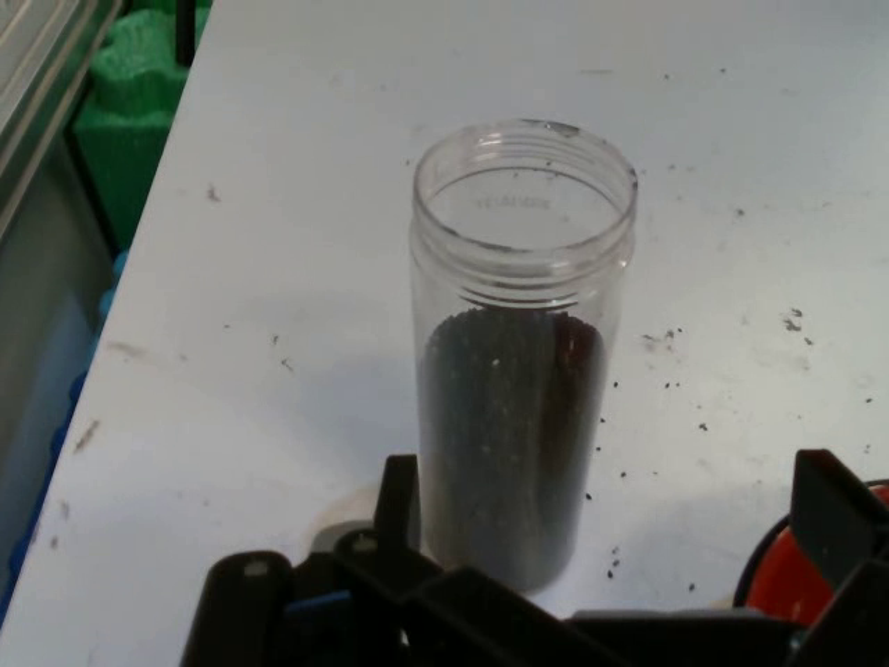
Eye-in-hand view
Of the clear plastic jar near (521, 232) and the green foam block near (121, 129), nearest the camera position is the clear plastic jar.
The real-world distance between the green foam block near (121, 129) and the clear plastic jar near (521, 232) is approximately 60.0 centimetres.
